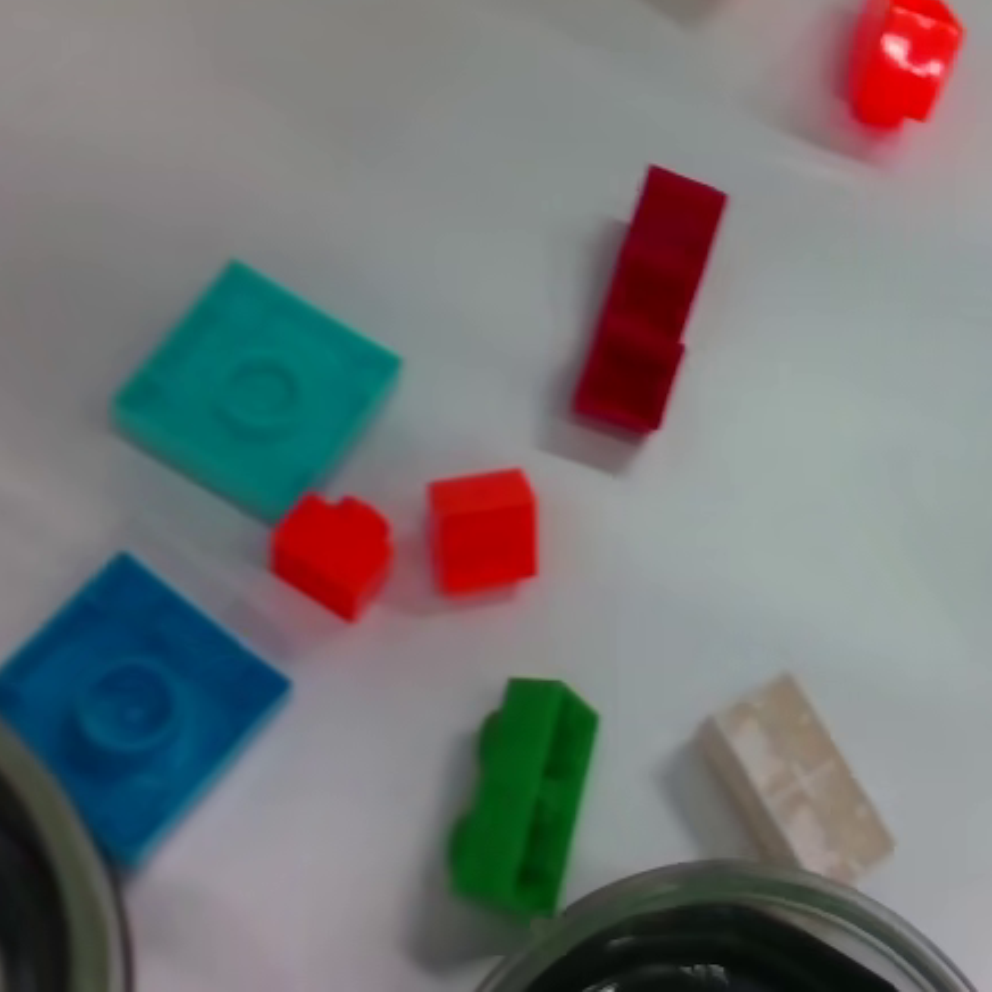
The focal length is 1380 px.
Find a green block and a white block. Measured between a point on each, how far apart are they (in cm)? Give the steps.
Green block: pixel (524, 792), depth ~ 20.5 cm
White block: pixel (797, 776), depth ~ 21.6 cm
Offset in the image plane ~ 4.1 cm
Depth offset = 21.6 - 20.5 = 1.1 cm
Total distance = sqrt(offset in the image plane**2 + depth offset**2) = sqrt(4.1**2 + 1.1**2) = 4.2 cm
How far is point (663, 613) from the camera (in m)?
0.232
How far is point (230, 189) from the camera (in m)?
0.244
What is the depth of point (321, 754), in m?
0.211
